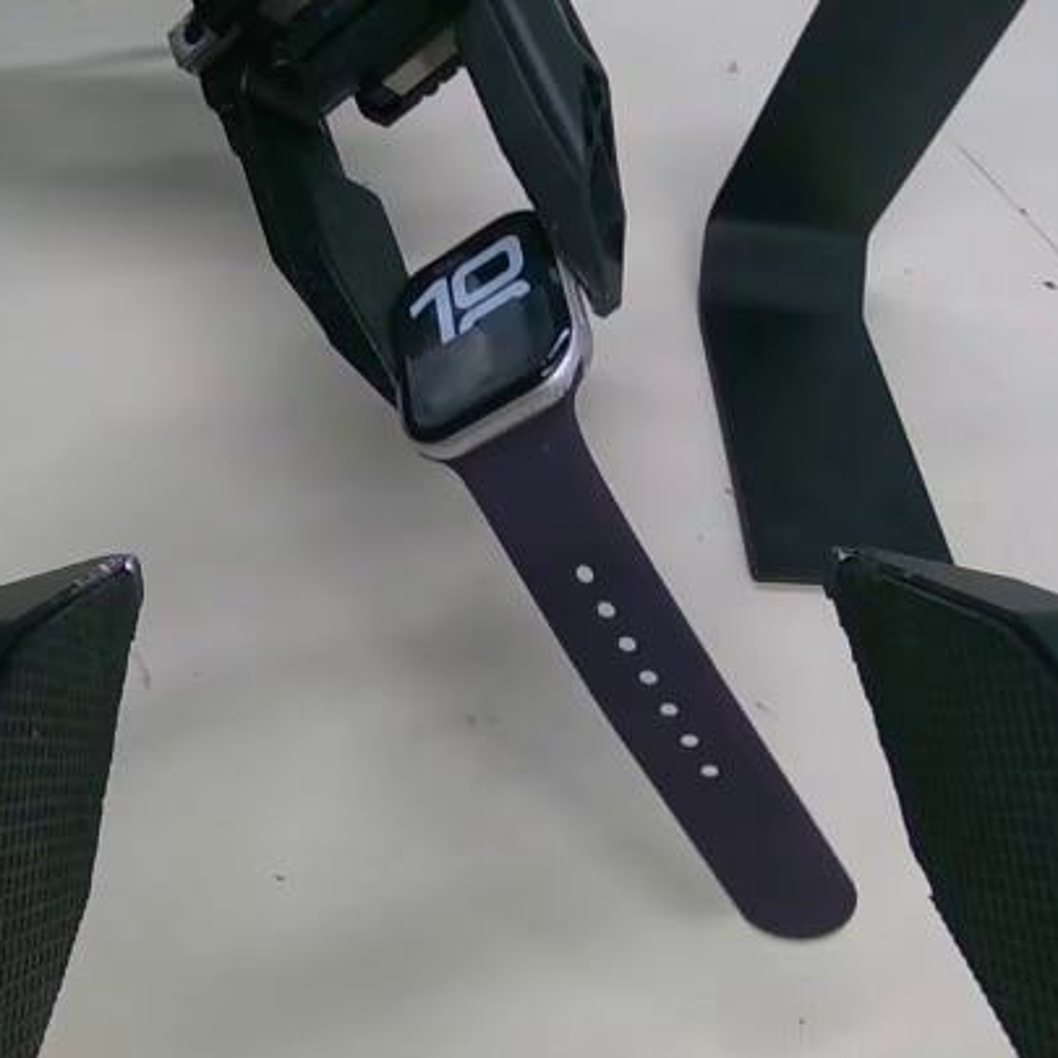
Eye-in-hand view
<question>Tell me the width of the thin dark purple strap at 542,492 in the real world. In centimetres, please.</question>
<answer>The thin dark purple strap at 542,492: about 2 centimetres.</answer>
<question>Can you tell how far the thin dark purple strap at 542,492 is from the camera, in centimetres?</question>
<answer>Estimated at 15 centimetres.</answer>
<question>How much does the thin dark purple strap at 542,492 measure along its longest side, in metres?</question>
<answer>Roughly 0.09 metres.</answer>
